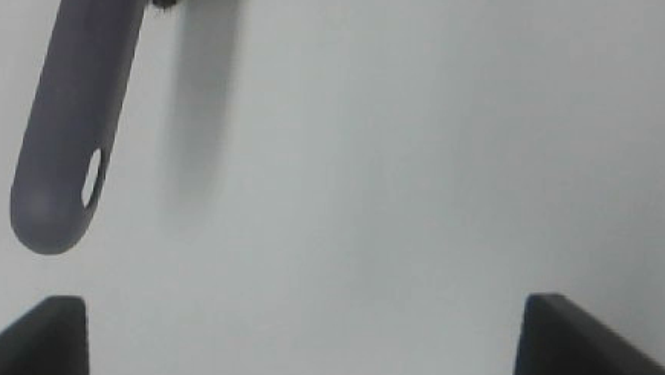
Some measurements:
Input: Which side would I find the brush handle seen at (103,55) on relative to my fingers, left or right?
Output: My answer: left.
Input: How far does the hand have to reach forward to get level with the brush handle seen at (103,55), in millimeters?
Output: 169 mm in the pointing direction.
